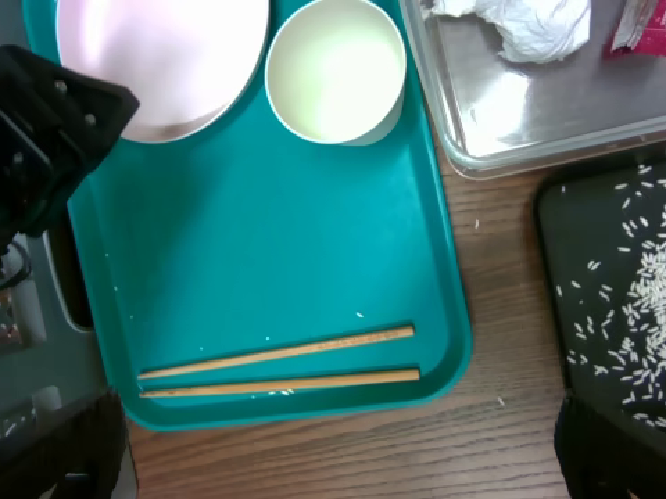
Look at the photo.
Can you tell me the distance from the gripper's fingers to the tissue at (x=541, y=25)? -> The tissue at (x=541, y=25) is 24.8 cm away.
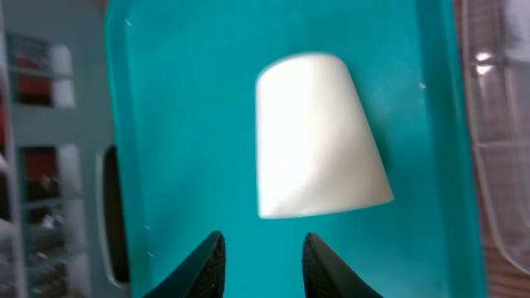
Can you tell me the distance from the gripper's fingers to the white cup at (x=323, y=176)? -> The white cup at (x=323, y=176) is 6.1 cm away.
